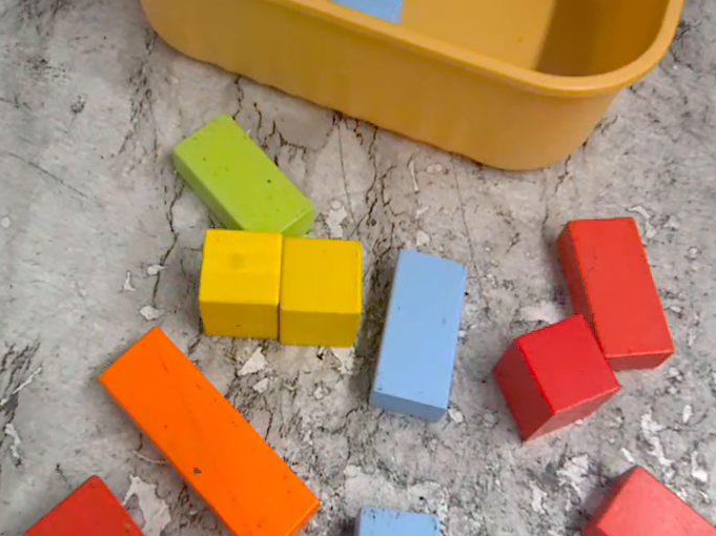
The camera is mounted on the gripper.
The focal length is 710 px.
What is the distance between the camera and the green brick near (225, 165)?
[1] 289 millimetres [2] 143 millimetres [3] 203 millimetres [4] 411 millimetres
1
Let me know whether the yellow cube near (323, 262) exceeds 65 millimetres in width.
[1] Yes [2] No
2
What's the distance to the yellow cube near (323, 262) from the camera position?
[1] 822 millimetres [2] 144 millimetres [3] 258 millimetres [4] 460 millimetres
3
